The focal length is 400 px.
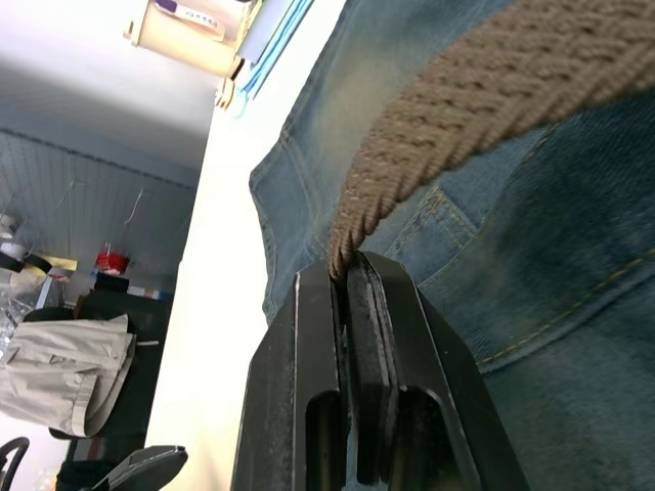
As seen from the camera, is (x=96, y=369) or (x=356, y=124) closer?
(x=356, y=124)

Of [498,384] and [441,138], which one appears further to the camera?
[498,384]

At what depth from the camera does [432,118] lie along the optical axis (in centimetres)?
6.6

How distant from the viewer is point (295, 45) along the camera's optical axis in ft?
1.622

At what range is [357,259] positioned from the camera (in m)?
0.083

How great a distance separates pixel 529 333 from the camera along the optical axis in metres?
0.121

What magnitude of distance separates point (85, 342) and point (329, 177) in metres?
1.175

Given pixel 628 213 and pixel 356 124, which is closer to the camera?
pixel 628 213

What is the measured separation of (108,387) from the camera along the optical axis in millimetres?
1114

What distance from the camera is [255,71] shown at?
58.2 cm

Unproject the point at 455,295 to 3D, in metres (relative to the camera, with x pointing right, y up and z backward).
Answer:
(0.049, -0.020, -0.151)

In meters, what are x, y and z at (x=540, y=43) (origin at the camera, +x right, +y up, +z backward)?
(0.032, 0.030, -0.059)

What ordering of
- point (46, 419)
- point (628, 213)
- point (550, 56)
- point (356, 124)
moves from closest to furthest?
1. point (550, 56)
2. point (628, 213)
3. point (356, 124)
4. point (46, 419)

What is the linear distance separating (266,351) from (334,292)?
0.057 feet

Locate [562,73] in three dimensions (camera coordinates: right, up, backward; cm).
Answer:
(3.5, 2.5, -5.8)

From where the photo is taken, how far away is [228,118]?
74.6 cm

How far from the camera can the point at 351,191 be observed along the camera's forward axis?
0.246 feet

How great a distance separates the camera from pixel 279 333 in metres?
0.068

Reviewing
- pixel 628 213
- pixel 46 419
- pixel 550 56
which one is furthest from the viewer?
pixel 46 419

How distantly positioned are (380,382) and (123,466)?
0.247 meters

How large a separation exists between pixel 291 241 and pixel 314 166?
0.064 m

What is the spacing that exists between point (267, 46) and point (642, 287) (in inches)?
22.08

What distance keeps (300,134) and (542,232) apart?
283 millimetres
